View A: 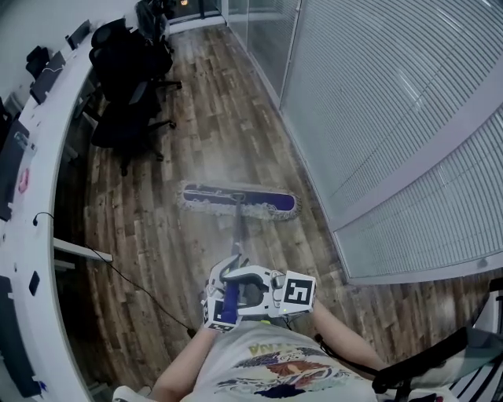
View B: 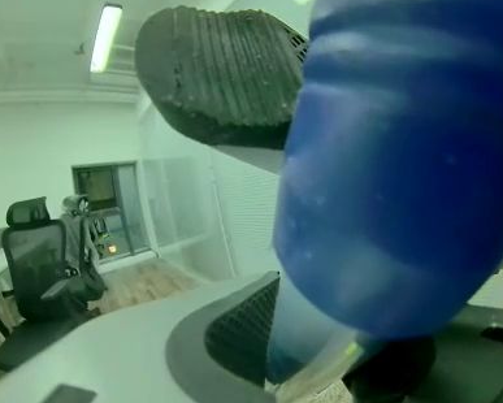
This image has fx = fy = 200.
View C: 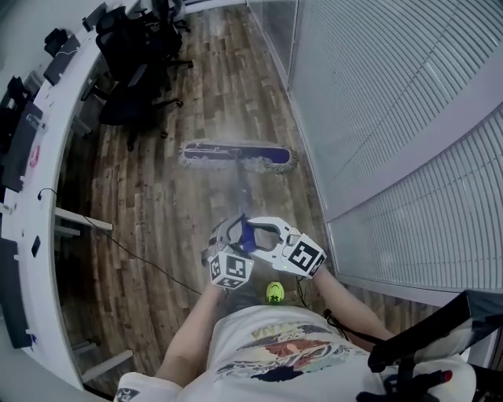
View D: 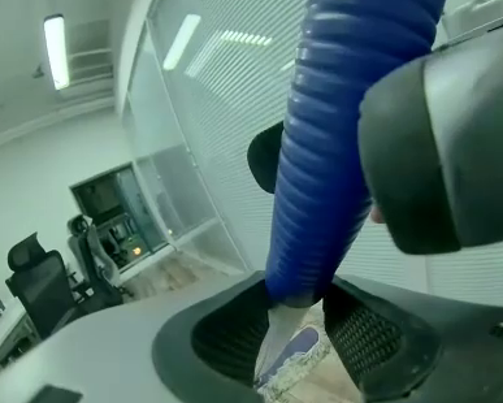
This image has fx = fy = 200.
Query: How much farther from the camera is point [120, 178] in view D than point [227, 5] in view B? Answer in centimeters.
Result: 252 cm
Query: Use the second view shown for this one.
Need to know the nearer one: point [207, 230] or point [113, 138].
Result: point [207, 230]
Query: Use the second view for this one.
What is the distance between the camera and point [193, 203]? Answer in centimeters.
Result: approx. 208 cm
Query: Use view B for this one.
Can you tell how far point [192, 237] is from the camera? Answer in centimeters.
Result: approx. 232 cm
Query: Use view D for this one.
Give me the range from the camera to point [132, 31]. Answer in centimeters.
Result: approx. 149 cm
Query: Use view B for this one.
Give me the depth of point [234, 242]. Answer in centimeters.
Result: approx. 166 cm
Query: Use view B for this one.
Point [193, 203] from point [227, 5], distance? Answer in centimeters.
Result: approx. 186 cm
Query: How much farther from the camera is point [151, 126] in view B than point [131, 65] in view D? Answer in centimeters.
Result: 107 cm
